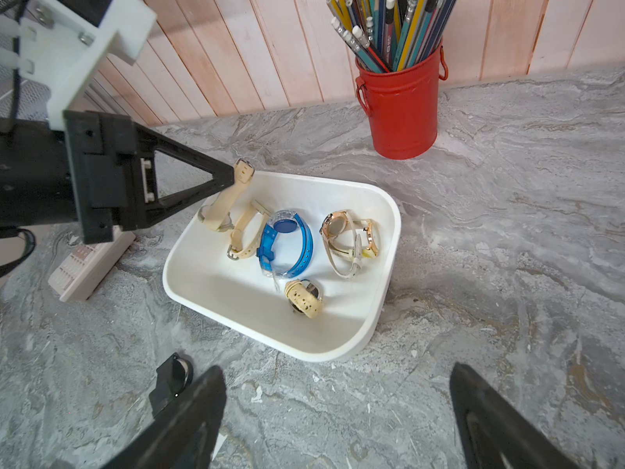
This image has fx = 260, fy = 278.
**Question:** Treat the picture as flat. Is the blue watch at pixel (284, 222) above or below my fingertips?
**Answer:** above

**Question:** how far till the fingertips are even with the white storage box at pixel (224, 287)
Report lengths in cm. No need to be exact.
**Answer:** 20 centimeters

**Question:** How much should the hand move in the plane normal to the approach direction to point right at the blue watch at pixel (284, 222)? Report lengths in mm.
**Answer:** 73 millimeters left, then 49 millimeters down

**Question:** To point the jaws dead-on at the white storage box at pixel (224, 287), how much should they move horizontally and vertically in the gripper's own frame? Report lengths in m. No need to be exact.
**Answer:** 0.15 meters left, then 0.12 meters down

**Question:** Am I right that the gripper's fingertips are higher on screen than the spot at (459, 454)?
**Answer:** yes

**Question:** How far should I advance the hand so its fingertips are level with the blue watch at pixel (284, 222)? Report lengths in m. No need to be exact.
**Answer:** 0.24 meters

